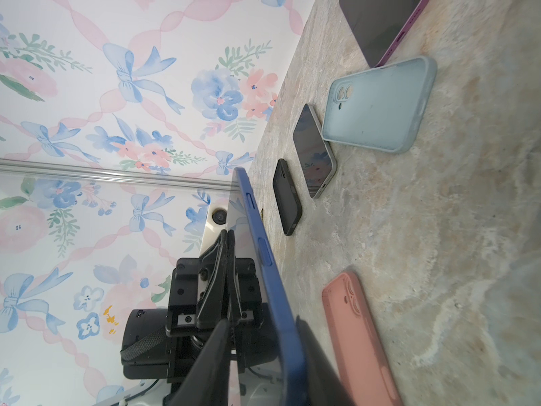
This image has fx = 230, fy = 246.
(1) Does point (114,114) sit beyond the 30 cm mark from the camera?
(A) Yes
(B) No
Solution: (A)
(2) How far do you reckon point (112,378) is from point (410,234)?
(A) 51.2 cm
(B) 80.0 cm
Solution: (B)
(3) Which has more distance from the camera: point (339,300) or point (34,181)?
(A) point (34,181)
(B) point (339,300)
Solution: (A)
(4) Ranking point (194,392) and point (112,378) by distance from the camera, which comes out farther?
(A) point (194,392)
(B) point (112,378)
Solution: (B)
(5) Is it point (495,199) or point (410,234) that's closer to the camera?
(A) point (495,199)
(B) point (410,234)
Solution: (A)
